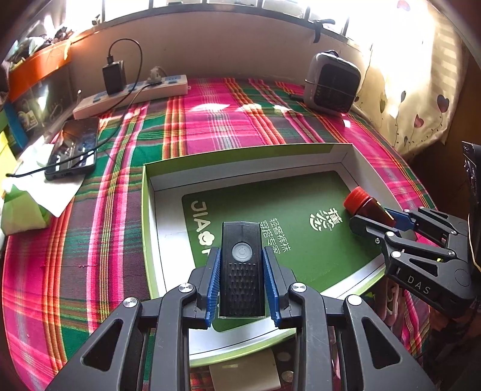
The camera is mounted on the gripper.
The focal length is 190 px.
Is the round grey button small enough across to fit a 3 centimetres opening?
yes
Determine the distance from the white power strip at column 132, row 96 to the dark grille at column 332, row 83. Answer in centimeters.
39.4
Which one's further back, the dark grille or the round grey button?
dark grille
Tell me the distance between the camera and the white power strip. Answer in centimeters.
26.9
